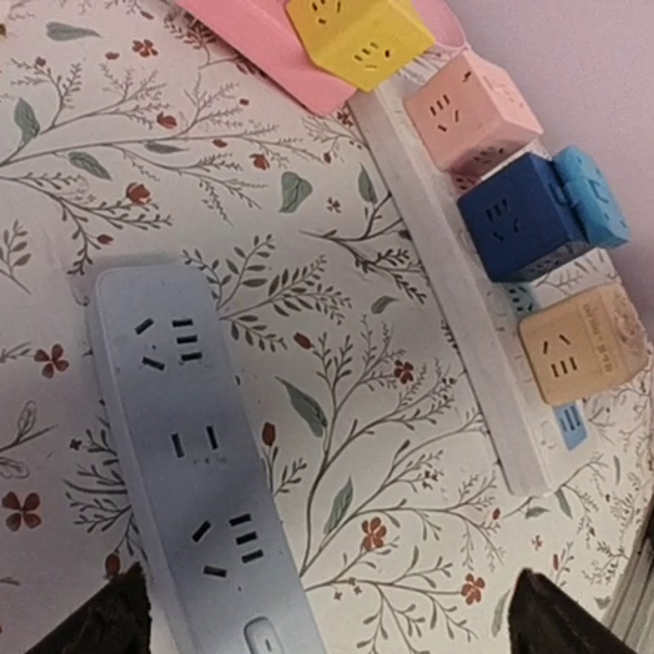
Prompt: Give the up/down error between the gripper's forward axis and the pink cube-shaped plug, measured in the wrist camera view. (in inches) Say it as you would aloud.
Response: Up by four inches.

Prompt: Is the socket strip located at (225, 580) less than 1 inch away from the gripper tips or not? Write 1 for yes and 0 for no.
Response: 0

Prompt: 6.7 inches forward along the gripper axis — would that still leave it short of the pink cube-shaped plug? Write 1 for yes and 0 for no.
Response: 1

Prompt: For the next grasp on the pink cube-shaped plug, shift left or shift right?
Response: Right.

